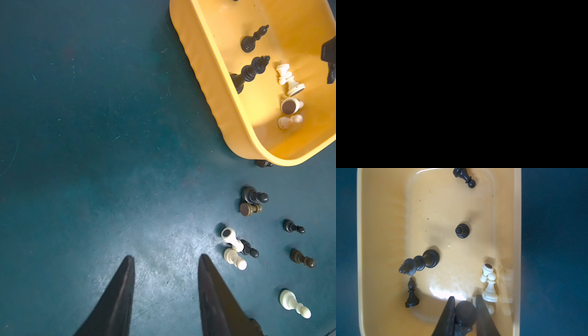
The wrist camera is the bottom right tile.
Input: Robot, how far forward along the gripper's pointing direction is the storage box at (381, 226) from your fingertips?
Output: ~7.1 cm.
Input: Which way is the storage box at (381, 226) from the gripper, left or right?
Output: Left.
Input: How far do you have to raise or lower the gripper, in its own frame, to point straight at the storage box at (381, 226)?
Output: Up: 3.6 cm.
